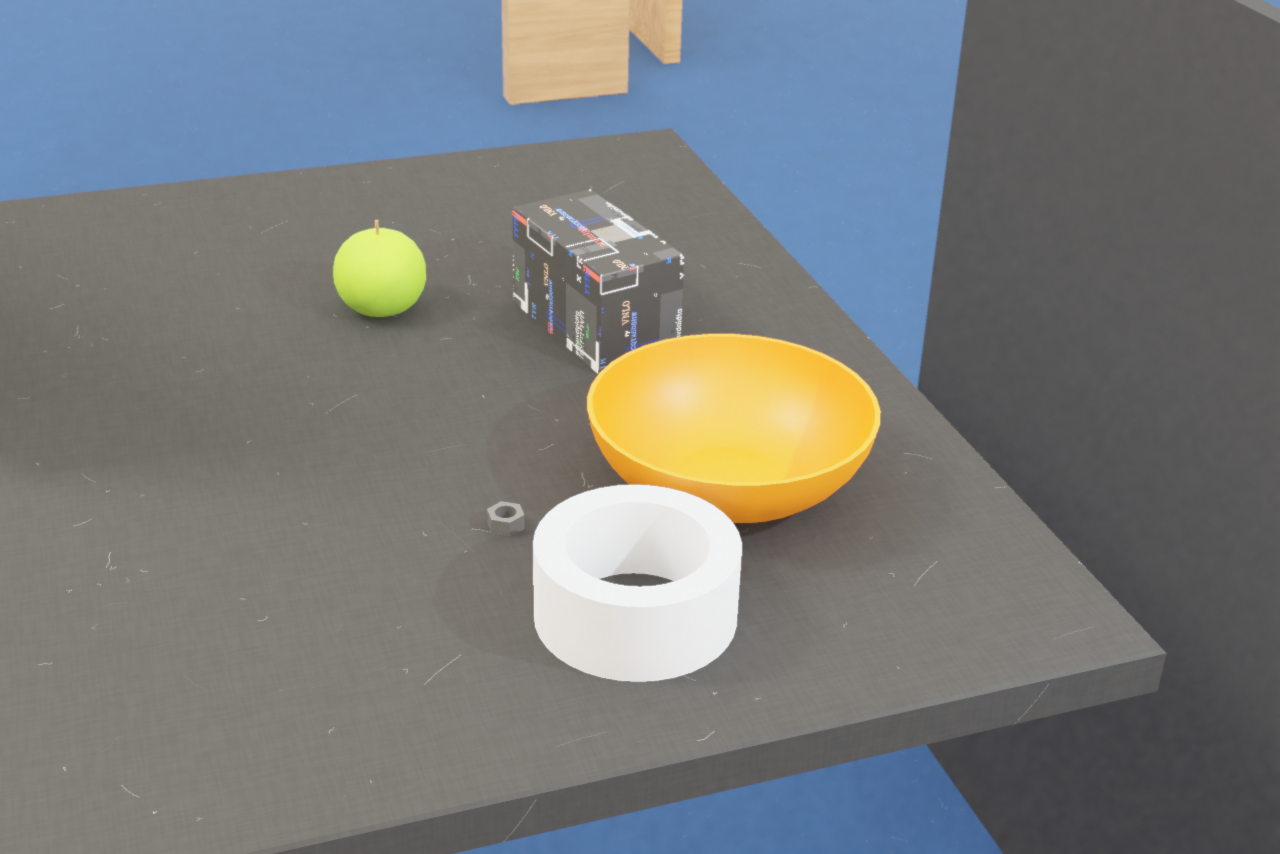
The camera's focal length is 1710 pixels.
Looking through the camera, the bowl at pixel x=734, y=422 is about 1.07 meters away.
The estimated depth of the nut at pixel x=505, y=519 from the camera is 0.97 meters.
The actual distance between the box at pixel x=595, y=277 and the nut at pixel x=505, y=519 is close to 0.20 meters.
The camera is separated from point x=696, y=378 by 1.07 meters.
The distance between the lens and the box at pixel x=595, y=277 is 1.10 meters.
